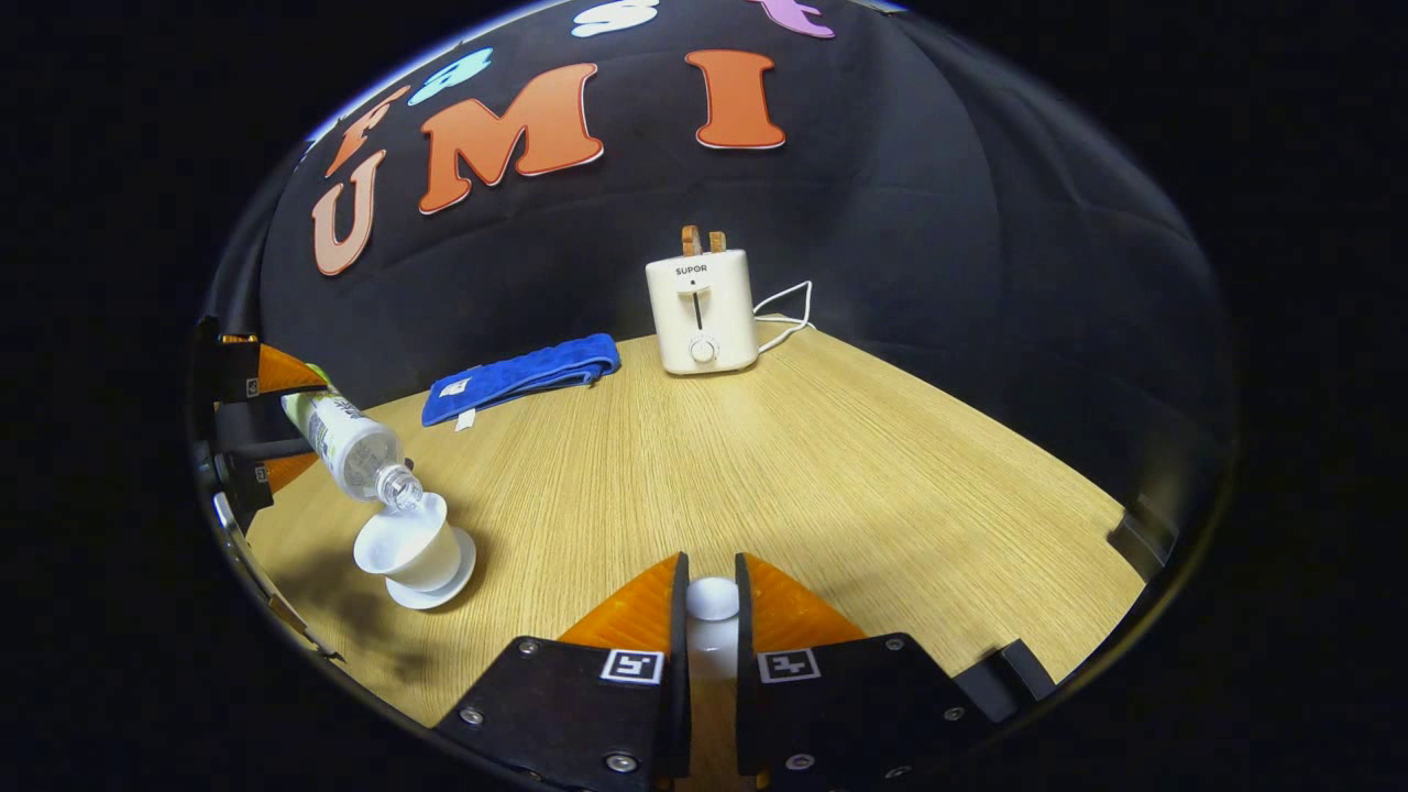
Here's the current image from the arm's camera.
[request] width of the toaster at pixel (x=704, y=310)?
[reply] 12.5 cm.
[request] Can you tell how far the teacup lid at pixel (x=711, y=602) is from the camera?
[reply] 11.0 cm.
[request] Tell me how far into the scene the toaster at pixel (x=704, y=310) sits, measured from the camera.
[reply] 40.9 cm.
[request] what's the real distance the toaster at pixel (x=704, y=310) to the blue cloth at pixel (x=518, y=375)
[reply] 31.6 cm.
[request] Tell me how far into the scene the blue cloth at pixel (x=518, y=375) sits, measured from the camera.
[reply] 49.8 cm.
